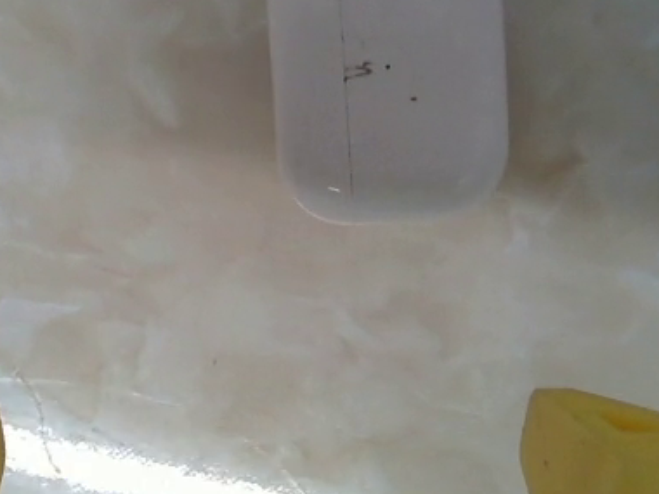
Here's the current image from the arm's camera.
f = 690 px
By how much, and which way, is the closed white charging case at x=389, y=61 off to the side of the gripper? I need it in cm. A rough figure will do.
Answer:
2 cm to the right
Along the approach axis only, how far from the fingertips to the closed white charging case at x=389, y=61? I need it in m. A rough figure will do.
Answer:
0.05 m
